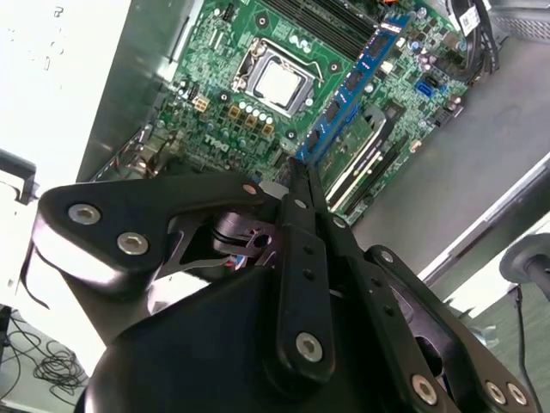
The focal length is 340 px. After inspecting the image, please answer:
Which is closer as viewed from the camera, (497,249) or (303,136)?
(497,249)

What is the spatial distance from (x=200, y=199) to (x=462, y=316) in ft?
1.751

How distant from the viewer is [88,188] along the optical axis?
3.13 inches

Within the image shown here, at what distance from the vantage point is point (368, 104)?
326 mm

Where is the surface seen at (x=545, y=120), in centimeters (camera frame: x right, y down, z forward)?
(18.6, -5.8, 23.1)

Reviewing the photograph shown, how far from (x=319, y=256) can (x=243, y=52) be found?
0.857ft

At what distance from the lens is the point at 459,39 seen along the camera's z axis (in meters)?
0.293

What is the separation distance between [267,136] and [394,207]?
0.485 ft

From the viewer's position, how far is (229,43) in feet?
0.984

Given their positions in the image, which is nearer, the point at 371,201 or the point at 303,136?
the point at 303,136

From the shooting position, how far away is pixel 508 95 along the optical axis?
27.1 cm

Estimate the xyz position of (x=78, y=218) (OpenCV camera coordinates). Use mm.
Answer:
(-41, 3, 71)

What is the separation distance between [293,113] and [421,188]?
140mm

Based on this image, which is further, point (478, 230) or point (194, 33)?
point (194, 33)

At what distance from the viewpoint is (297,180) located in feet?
0.483

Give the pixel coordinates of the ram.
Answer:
[352,81]

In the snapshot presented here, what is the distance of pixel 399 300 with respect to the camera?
0.355 ft

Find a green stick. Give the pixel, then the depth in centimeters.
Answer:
(354, 153), 28.0 centimeters

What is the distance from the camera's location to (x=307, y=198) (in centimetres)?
13.9
